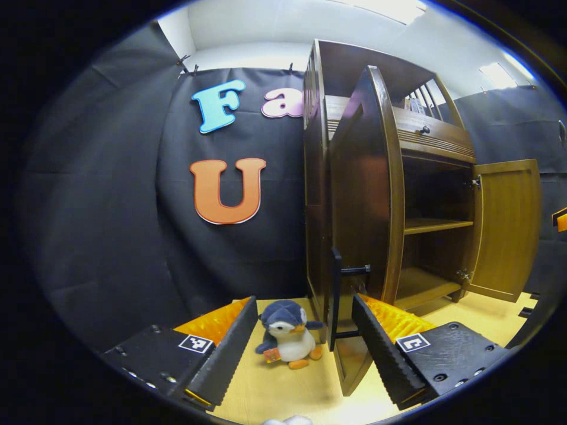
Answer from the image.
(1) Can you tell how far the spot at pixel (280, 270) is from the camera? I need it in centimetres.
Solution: 74.7cm
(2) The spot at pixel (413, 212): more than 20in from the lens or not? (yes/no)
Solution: yes
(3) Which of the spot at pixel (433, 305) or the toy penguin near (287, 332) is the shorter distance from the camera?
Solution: the toy penguin near (287, 332)
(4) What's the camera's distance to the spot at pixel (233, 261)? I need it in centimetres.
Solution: 72.0cm
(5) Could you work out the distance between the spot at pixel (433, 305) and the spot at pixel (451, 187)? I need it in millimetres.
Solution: 503mm
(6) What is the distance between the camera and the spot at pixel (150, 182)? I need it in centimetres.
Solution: 54.8cm
